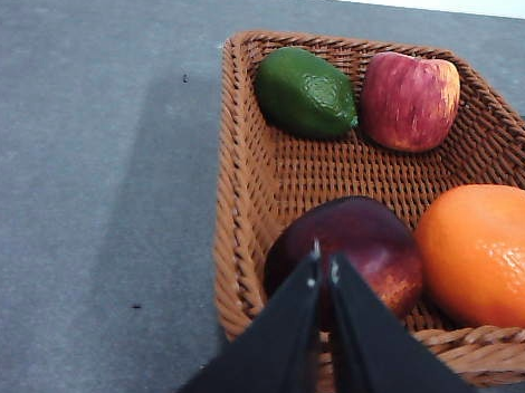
- estimated width of the green fruit: 5.7 cm
- the green fruit tip-to-tip length: 8.0 cm
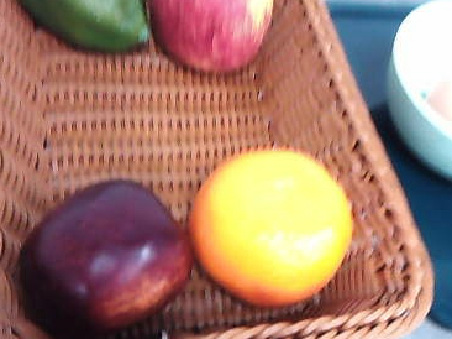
- estimated width of the orange: 7.3 cm
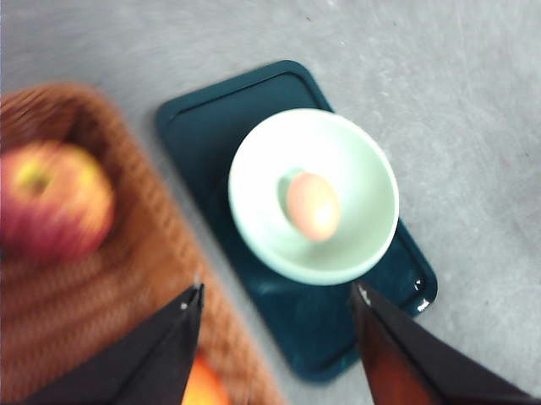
- estimated width of the light brown egg: 4.8 cm
